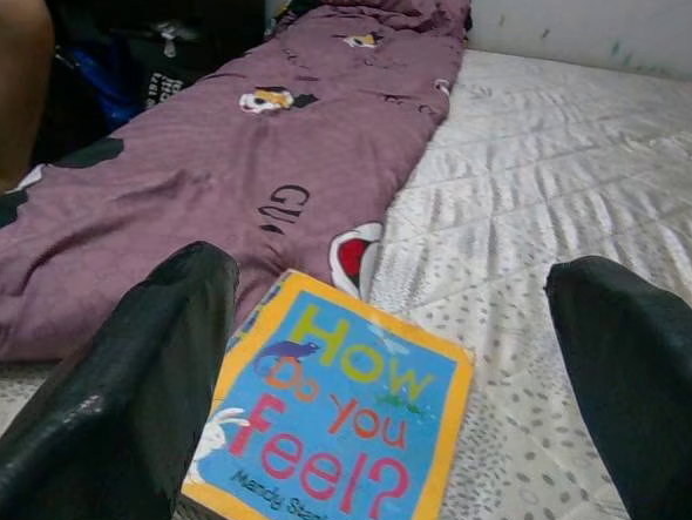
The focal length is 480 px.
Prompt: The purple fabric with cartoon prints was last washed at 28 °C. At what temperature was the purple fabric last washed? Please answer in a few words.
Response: At 28 °C.

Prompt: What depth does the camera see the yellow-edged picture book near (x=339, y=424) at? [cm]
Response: 30.5 centimeters

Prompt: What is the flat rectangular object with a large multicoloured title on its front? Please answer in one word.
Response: Book

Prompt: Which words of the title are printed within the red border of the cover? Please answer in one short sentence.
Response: The border is yellow rather than red, and the words within it are "How Do You Feel?".

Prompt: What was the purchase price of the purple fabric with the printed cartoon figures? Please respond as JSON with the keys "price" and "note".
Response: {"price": null, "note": "The purchase price cannot be determined from the photo."}

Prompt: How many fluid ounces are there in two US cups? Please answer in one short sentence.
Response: Two US cups contain 16 US fluid ounces.

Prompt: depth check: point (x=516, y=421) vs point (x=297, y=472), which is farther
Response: point (x=516, y=421)

